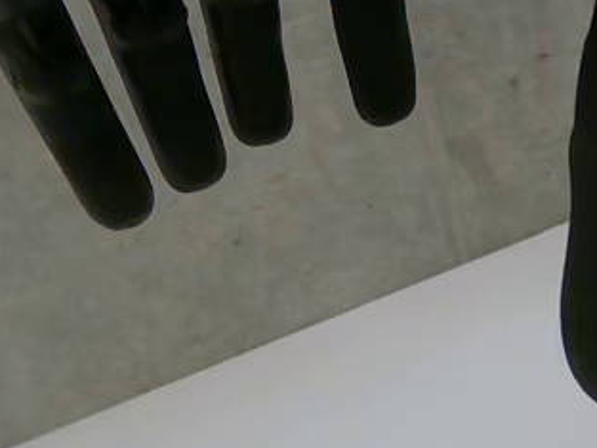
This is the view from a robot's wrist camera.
<question>camera distance: point 12,103 less than point 277,403?</question>
<answer>No.</answer>
<question>Let me know the depth of point 418,180. (in m) Digits only.</question>
<answer>0.724</answer>
<question>Distance between point 12,103 and point 33,366 please
(in m) Digits only.</question>
<answer>0.224</answer>
<question>What's the camera's distance to point 33,366? (in m) Digits only.</question>
<answer>0.666</answer>
<question>Give me the direct distance from point 115,355 to point 418,180. (in m) Digits only.</question>
<answer>0.326</answer>
<question>From the viewpoint of this shot, is point 199,229 under 0.5 meters away?</question>
<answer>No.</answer>
